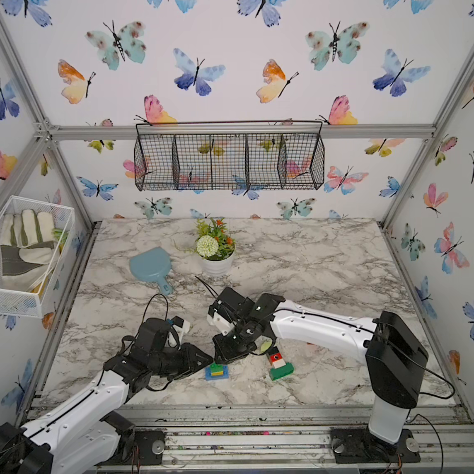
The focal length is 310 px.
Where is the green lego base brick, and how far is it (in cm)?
(278, 373), 85.2 cm
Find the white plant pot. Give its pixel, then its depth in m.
(211, 267), 1.032 m
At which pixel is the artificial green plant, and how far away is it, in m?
(213, 243), 0.933 m
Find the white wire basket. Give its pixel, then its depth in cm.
(30, 250), 76.7 cm
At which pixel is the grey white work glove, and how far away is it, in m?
(30, 250), 0.767 m
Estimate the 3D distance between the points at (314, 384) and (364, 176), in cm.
72.8
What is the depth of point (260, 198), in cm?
118.8
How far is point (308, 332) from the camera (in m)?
0.55
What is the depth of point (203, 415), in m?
0.82
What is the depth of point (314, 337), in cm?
54.2
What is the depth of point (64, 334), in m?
0.94
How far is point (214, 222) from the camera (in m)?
0.98
